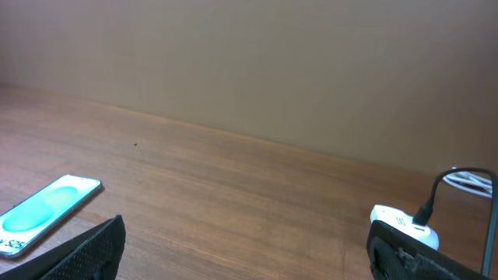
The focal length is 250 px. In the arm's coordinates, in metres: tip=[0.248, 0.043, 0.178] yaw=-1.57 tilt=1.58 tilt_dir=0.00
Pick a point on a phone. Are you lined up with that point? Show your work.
Phone: pixel (28, 221)
Where the gripper would land if lowered vertically: below the picture
Gap right in the picture ≈ -0.250 m
Gap up in the picture ≈ 0.167 m
Picture right, in the arm's axes = (cos(yaw), sin(yaw)) = (cos(-1.57), sin(-1.57)) = (0.001, -1.000)
Picture up, in the arm's axes = (-sin(yaw), cos(yaw)) = (1.000, 0.001)
Move = gap right × picture right + gap up × picture up = -0.250 × (0.001, -1.000) + 0.167 × (1.000, 0.001) = (0.167, 0.250) m
New position = tip + move = (0.248, 0.043) + (0.167, 0.250) = (0.415, 0.293) m
Distance to move = √(0.167² + 0.250²) = 0.301 m
Lined up (within 0.02 m)? 0.301 ≥ 0.02, so no
